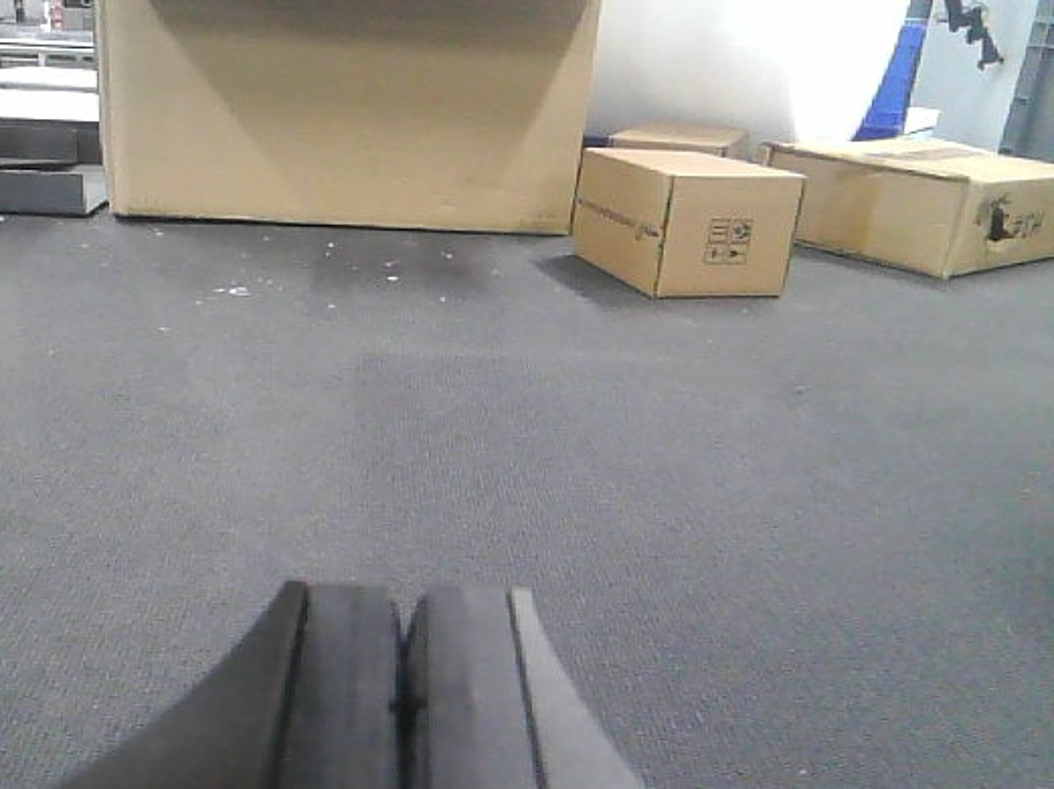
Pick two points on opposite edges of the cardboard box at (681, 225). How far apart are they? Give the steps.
Real size ≈ 18.7 cm
Endpoints: (575, 210), (791, 241)
Apparent size = √((791 − 575)² + (241 − 210)²) = 218 px
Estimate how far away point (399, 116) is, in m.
0.917
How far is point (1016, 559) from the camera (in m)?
0.424
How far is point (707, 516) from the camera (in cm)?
44.5
